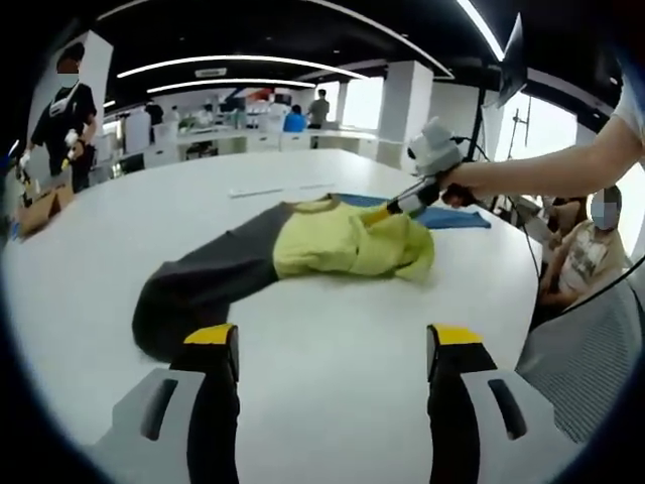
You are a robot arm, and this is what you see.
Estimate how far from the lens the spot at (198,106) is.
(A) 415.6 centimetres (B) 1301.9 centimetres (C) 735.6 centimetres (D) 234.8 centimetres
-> (A) 415.6 centimetres
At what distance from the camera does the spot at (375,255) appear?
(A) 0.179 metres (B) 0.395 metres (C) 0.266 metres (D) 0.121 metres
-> (C) 0.266 metres
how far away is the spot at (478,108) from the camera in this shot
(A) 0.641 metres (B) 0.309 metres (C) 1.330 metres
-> (A) 0.641 metres
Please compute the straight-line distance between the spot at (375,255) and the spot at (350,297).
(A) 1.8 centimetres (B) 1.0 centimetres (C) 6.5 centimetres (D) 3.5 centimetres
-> (C) 6.5 centimetres
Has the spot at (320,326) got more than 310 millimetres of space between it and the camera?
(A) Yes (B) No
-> (B) No
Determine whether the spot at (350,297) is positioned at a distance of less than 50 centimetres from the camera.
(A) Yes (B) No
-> (A) Yes
